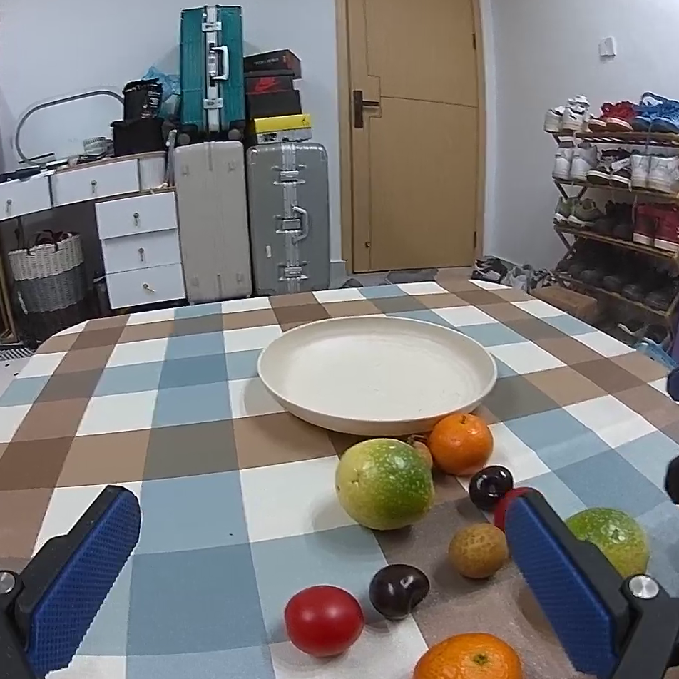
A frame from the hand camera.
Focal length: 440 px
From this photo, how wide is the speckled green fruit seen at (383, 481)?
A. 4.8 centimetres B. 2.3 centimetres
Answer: A
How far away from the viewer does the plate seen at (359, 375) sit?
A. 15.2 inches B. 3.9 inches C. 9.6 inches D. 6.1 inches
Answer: A
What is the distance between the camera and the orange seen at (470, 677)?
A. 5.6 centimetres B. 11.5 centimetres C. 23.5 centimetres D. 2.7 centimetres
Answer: B
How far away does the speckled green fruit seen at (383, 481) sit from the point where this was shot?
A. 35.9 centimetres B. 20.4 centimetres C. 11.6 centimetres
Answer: B
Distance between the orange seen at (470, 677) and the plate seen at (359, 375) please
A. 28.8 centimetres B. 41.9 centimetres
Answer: A
